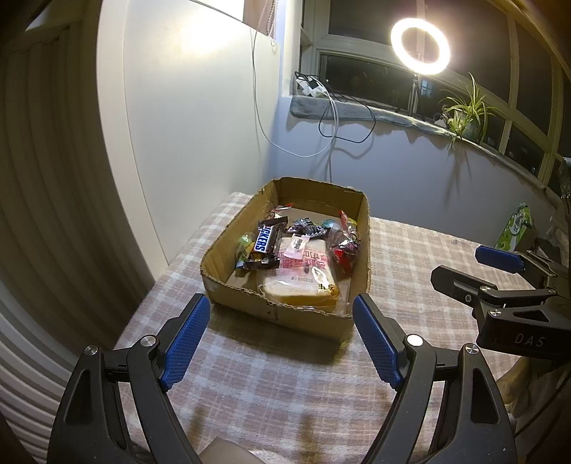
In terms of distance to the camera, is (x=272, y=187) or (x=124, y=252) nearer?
(x=124, y=252)

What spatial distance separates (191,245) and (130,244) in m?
0.111

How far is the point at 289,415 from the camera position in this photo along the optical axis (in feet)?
0.493

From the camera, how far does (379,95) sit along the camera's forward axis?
3.610 feet

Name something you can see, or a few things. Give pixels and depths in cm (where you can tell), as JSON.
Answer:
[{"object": "wrapped bread slice", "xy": [303, 281], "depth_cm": 21.8}, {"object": "shallow cardboard box", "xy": [228, 246], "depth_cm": 27.0}, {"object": "plant", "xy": [464, 110]}, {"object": "green package", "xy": [517, 228]}, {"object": "ring light", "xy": [419, 46]}]

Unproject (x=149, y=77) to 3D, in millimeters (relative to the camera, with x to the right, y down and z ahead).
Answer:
(-152, -183, 168)

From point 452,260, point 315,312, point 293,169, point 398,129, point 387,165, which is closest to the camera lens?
point 315,312

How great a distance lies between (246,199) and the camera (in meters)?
0.435

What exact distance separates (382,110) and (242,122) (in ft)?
1.574

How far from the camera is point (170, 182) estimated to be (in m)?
0.272

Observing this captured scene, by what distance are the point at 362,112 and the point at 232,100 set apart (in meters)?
0.459

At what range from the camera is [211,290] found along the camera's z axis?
215 mm

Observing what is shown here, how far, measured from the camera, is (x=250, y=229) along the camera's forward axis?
32.2 cm

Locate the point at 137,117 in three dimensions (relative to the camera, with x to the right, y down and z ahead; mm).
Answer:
(-160, -132, 178)

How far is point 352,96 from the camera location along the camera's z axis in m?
1.171

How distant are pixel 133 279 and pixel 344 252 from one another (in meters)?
0.321

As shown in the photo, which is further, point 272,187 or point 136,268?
point 272,187

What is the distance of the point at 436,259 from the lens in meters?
0.326
